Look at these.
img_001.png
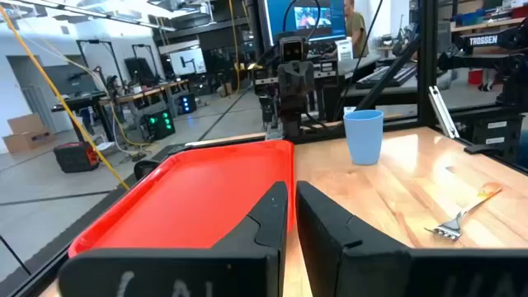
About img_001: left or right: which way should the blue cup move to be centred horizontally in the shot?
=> left
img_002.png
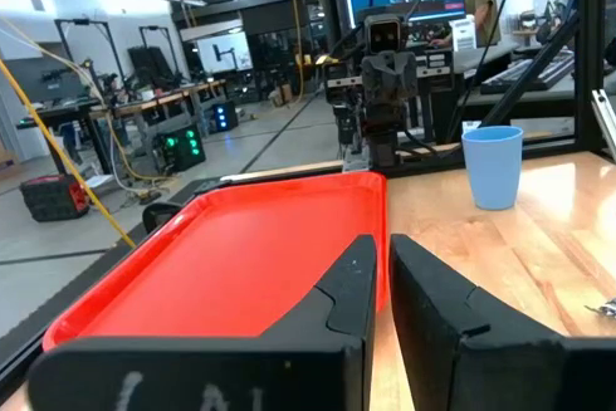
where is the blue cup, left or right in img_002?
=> right
